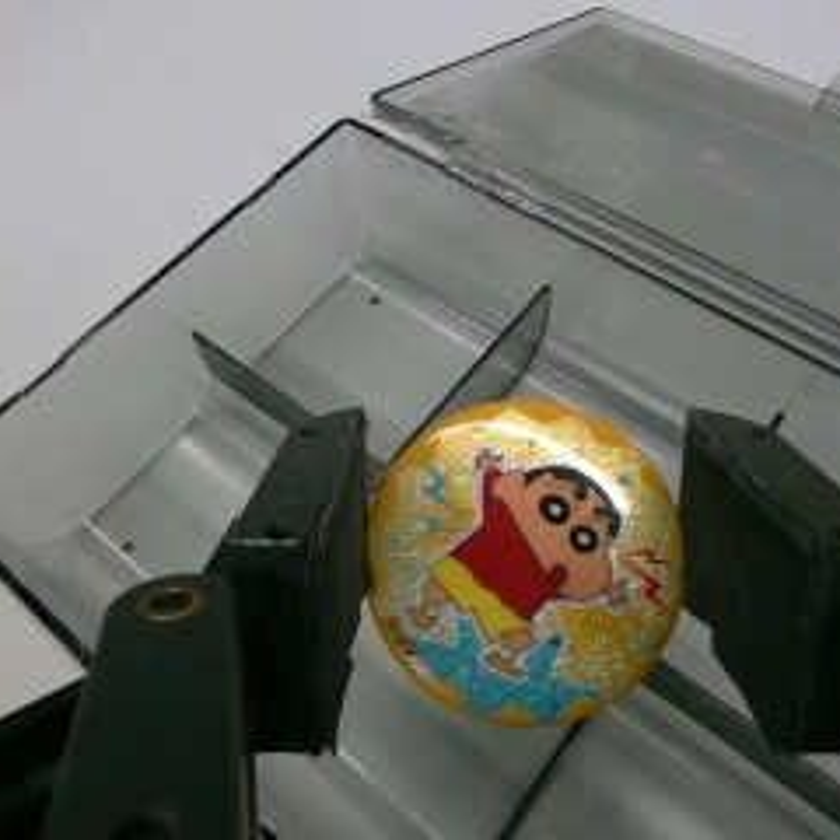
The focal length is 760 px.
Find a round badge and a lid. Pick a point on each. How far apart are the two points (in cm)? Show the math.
Round badge: pixel (526, 568), depth ≈ 8.6 cm
Lid: pixel (782, 176), depth ≈ 22.1 cm
Offset across the image ≈ 12.3 cm
Depth offset = 22.1 − 8.6 = 13.5 cm
Straight-line distance = √(offset across the image² + depth offset²) = √(12.3² + 13.5²) = 18.3 cm
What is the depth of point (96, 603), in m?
0.17
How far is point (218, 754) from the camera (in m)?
0.05
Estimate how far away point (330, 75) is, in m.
0.26
